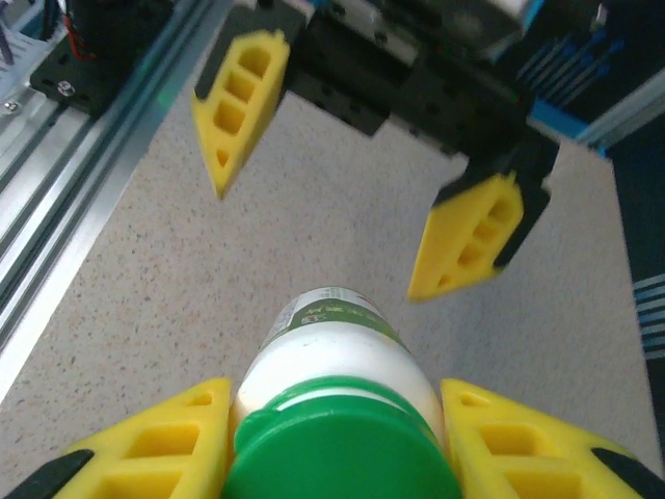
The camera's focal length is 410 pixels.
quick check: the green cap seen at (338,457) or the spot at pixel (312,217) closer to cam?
The green cap seen at (338,457) is closer.
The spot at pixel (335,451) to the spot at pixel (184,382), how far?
Close to 12.6 in.
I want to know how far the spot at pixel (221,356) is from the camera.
Around 14.4 in.
